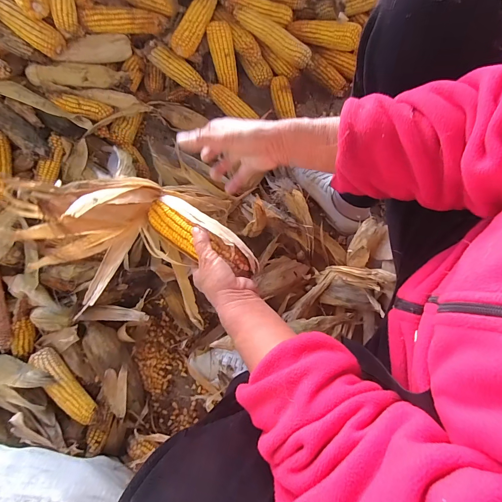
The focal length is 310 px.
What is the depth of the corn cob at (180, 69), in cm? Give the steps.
Edge pixels: (147, 47), (208, 92)
Physical span ≈ 17.8 cm
Span in the image = √((208 - 147)² + (92 - 47)²) = 76 px
Depth = focal length · physical span / span in the image = 310 · 17.8 / 76 = 72.6 cm
